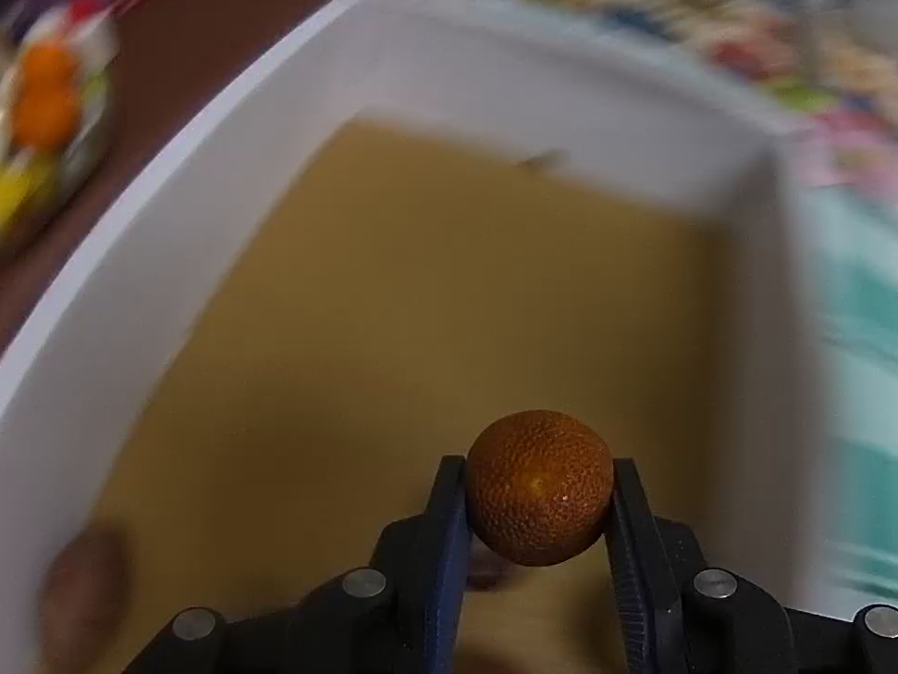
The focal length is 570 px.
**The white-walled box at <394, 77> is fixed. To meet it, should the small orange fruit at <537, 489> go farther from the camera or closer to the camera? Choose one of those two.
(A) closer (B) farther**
B

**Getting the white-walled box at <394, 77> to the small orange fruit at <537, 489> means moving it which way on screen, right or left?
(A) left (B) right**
B

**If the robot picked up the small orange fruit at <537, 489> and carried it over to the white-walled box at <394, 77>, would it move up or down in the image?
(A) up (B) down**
A

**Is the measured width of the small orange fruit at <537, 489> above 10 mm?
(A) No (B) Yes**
B

